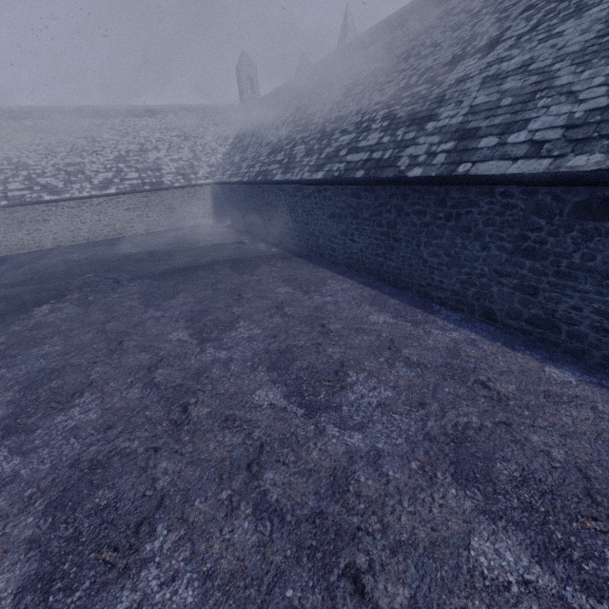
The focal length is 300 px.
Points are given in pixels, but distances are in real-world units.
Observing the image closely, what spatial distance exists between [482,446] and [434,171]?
17.2 ft

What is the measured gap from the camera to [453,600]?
8.16 ft

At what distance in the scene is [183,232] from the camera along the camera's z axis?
20.8 m

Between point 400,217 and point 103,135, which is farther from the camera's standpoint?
point 103,135

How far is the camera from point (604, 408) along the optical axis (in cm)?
411

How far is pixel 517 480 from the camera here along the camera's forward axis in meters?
3.34

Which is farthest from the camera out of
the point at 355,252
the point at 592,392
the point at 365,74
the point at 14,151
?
the point at 14,151

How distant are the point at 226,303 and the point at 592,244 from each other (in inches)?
305

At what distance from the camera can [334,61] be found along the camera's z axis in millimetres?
16906

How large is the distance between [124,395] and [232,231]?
15368mm

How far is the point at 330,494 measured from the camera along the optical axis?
3.38 meters

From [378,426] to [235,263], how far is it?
32.0 feet

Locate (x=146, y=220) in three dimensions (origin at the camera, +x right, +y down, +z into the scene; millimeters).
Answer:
(-11471, -6097, 22047)

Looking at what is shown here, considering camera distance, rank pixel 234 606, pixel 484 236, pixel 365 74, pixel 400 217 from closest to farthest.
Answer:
pixel 234 606, pixel 484 236, pixel 400 217, pixel 365 74

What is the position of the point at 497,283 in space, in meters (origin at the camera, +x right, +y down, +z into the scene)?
(3.74, -0.42, 5.92)

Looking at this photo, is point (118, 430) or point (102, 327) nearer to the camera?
point (118, 430)

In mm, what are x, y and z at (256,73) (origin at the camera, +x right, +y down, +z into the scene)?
(-4397, -21112, 27859)

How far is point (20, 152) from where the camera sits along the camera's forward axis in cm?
2016

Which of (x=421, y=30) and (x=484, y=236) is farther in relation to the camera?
(x=421, y=30)

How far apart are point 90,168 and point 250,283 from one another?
19.0 metres

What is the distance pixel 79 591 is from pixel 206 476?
1373 mm

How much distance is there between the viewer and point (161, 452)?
4.12 metres

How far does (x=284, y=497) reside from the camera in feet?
11.2
